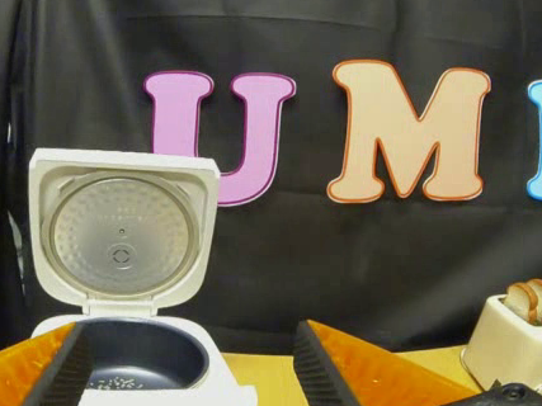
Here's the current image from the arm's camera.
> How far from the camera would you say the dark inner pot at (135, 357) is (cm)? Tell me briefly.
The dark inner pot at (135, 357) appears at a camera distance of 54.4 centimeters.
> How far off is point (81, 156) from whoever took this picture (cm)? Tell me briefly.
Point (81, 156) appears at a camera distance of 42.0 centimeters.
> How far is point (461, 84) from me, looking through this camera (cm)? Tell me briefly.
Point (461, 84) sits 68.6 centimeters from the camera.
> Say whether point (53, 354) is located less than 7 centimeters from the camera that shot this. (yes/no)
no
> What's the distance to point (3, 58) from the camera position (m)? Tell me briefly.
In camera coordinates, point (3, 58) has a depth of 0.615 meters.
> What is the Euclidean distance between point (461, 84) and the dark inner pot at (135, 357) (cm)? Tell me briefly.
Measured in 3D, the distance from point (461, 84) to the dark inner pot at (135, 357) is 76.9 centimeters.
